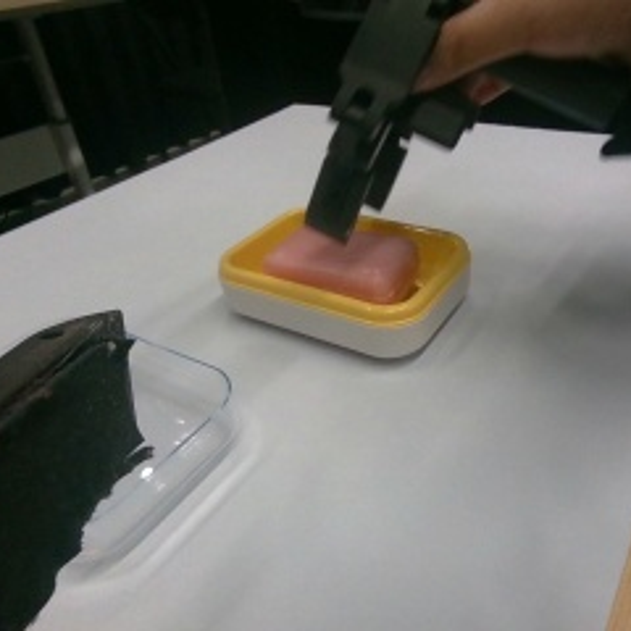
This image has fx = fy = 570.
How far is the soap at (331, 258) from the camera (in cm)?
31.8
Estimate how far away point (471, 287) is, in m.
0.353
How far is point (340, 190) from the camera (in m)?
0.264
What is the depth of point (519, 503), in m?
0.223
